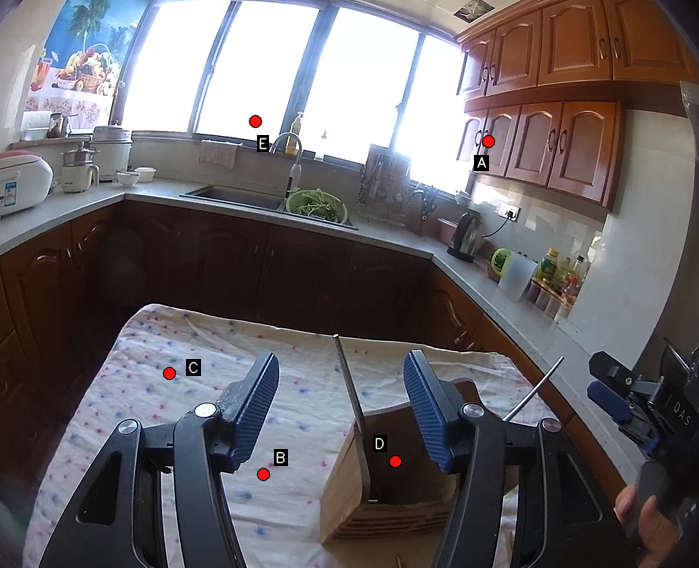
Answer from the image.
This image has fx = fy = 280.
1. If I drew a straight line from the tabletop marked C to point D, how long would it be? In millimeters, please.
307 millimeters
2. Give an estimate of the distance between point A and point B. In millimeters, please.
1677 millimeters
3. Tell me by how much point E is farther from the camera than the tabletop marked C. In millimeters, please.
1201 millimeters
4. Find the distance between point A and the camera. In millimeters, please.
1285 millimeters
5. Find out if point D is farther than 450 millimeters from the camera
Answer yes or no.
no
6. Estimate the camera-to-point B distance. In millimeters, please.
240 millimeters
